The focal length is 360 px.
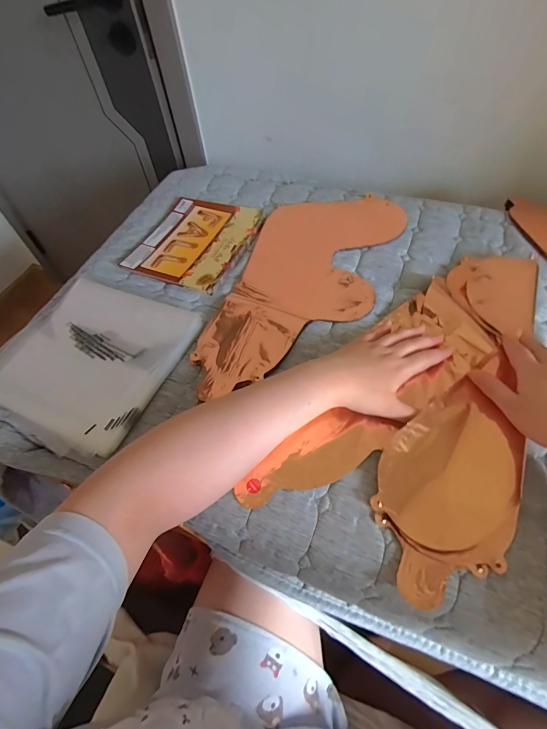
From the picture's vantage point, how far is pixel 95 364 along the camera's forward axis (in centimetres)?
46.6

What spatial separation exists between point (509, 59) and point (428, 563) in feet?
2.765

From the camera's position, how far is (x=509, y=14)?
609 mm

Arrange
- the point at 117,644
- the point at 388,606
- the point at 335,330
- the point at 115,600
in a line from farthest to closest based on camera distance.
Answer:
the point at 117,644
the point at 335,330
the point at 388,606
the point at 115,600

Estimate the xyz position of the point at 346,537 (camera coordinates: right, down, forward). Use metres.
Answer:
(0.069, 0.163, 0.342)

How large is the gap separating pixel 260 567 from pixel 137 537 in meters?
0.173

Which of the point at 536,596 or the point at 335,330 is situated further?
the point at 335,330

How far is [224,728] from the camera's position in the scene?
11.65 inches

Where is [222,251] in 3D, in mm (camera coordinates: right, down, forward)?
(-80, -180, 577)

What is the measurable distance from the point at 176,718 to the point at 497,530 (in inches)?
11.83

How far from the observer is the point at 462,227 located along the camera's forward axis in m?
0.569

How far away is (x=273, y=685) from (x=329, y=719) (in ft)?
0.340

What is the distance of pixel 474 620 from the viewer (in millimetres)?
310

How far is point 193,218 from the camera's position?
0.624 meters

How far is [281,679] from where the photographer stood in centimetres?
44.4

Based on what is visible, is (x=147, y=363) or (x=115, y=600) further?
(x=147, y=363)

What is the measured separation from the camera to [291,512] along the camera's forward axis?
14.19 inches

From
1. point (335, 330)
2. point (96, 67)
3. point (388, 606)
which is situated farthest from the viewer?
point (96, 67)

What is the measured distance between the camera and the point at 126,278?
562 millimetres

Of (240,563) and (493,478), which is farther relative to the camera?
(240,563)

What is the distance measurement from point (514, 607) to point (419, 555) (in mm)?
80

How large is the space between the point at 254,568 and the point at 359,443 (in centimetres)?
19.4

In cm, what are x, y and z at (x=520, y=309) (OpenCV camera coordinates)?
(31.7, -7.0, 46.6)
